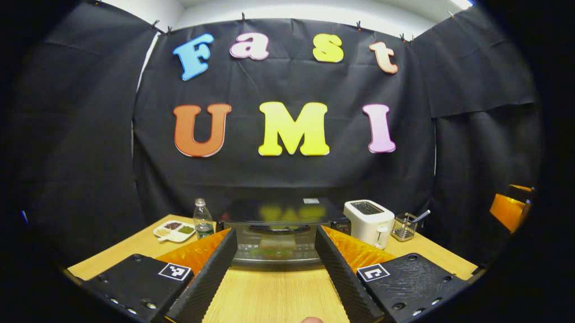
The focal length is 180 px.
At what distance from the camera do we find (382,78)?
799 mm

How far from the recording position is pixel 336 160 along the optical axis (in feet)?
2.71

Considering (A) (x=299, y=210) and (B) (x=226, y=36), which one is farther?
(B) (x=226, y=36)

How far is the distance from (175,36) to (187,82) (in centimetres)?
47.4

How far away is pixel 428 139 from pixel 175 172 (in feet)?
4.51

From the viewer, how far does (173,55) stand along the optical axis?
2.363ft

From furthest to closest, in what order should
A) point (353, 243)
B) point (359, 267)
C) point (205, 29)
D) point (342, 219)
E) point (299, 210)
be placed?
point (205, 29), point (299, 210), point (342, 219), point (353, 243), point (359, 267)

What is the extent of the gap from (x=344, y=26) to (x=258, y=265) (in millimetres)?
1450

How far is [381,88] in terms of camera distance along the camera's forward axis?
803mm

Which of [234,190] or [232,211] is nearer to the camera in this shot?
[232,211]

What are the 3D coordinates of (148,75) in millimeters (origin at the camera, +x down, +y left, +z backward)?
(-545, 789, -666)

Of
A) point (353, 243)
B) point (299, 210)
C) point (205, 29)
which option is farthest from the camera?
point (205, 29)

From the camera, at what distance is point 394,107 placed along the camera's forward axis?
0.78m

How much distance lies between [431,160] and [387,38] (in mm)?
919

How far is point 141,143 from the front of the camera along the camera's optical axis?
27.16 inches

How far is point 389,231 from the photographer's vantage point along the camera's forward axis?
0.42m

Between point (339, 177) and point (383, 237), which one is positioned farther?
point (339, 177)

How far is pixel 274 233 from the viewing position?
0.37 meters

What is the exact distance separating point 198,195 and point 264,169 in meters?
0.35

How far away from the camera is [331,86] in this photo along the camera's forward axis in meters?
0.84

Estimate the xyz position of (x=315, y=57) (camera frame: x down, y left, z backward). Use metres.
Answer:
(-0.642, -0.161, -0.822)

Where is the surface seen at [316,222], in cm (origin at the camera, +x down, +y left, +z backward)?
(15.5, -6.4, -37.6)

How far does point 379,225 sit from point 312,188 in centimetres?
42.2
